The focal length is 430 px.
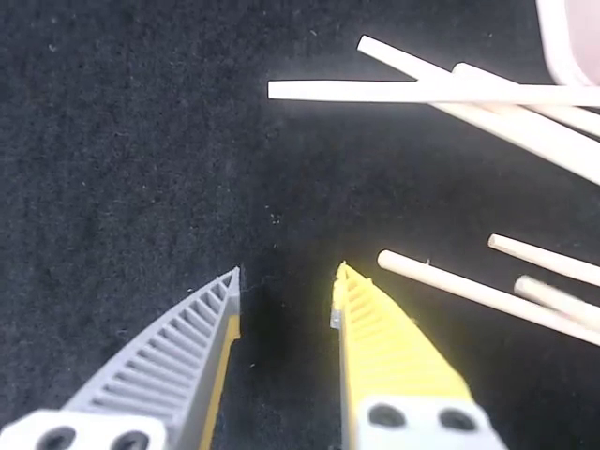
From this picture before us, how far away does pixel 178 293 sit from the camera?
0.131 m

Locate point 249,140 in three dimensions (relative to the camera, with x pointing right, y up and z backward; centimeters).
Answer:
(-1.3, 2.5, -13.5)

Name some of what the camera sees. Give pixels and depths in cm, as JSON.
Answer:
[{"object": "loose chopsticks", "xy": [449, 92], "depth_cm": 13.0}]

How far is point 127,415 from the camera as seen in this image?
7.0cm

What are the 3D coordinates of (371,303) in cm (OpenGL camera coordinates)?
(2.1, -2.2, -10.9)

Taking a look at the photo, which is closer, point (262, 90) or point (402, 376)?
point (402, 376)

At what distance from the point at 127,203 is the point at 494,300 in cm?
11.8

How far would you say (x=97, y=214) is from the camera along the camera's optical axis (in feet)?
0.431

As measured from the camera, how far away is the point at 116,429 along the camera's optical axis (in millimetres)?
66

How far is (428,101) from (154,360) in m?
0.108

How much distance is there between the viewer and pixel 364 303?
0.109 meters

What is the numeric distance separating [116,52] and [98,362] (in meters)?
0.096

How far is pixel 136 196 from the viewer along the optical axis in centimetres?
13.2

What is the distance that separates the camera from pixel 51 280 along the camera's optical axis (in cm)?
13.0

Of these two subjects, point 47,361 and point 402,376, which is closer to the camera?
point 402,376

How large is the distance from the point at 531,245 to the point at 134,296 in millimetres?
124

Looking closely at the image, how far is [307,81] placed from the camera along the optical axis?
137 mm
